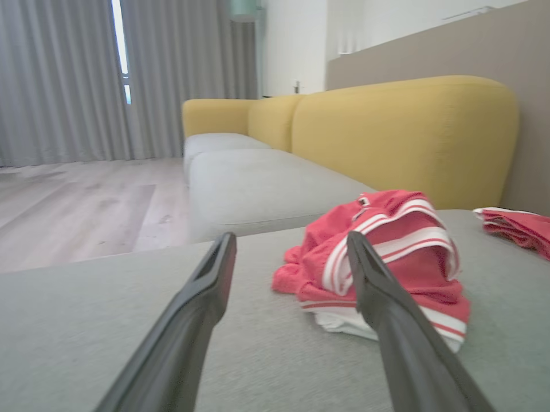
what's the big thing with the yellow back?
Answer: a sofa
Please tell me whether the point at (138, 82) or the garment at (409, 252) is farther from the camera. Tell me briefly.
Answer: Looks like the point at (138, 82).
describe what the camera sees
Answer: Two dark gripper fingers are in front of a crumpled red and white striped cloth on a grey seat, with another red cloth at the right edge, a yellow sofa back behind and grey curtains across the room.
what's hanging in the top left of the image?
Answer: Those are long grey curtains.
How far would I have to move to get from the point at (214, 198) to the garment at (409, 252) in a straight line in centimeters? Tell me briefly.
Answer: roughly 61.0 cm
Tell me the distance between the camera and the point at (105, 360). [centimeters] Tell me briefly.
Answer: Roughly 23.0 cm.
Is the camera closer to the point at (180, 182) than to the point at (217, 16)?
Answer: yes
